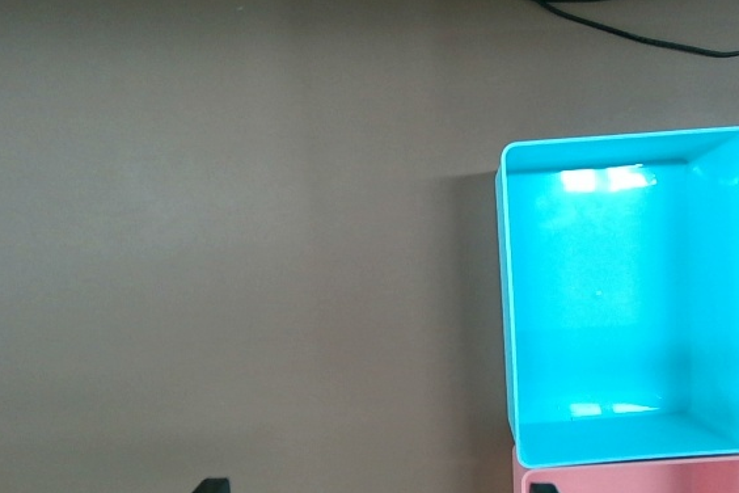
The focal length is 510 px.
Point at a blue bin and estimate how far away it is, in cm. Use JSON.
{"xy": [628, 228], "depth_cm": 58.8}
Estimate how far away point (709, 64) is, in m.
0.567
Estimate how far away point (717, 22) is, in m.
0.562
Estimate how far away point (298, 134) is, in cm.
57.6
